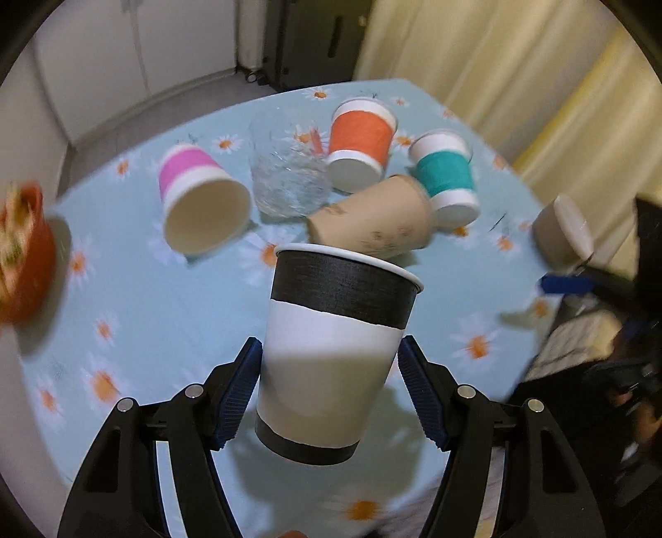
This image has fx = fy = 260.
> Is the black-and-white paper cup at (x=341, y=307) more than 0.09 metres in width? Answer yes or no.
no
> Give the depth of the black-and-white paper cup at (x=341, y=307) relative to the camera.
about 92 millimetres
